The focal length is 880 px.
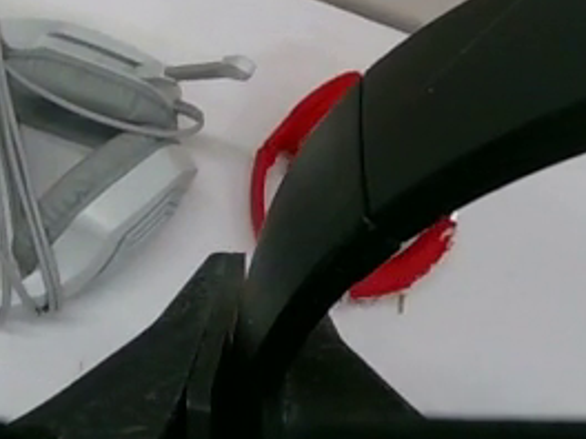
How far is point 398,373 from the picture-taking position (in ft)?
2.040

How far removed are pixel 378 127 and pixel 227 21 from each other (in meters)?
0.575

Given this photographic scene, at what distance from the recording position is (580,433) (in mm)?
33

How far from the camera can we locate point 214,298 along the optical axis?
121mm

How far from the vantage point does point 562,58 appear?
0.075 meters

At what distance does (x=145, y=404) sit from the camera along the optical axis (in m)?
0.084

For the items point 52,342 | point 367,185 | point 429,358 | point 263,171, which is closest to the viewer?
point 367,185

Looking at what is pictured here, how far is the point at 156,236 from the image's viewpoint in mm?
579

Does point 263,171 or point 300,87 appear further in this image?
point 300,87

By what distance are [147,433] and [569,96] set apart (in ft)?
0.150

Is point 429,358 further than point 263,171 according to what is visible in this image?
Yes

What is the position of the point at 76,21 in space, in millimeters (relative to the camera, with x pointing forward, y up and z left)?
(596, 137, 149)

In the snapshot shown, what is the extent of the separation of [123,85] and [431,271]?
0.922ft

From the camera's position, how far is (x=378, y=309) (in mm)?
629

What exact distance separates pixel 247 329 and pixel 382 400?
20 mm

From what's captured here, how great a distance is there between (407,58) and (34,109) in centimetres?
44.7

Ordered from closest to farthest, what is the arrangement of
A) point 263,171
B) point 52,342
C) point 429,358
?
point 52,342 < point 263,171 < point 429,358

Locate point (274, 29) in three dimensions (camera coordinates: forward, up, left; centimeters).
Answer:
(65.5, 14.4, 1.4)

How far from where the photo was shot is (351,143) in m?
0.090

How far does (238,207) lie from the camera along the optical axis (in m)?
0.607

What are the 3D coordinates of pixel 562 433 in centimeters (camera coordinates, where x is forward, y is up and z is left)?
(3.4, -0.8, -1.0)

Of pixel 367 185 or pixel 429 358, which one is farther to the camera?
pixel 429 358
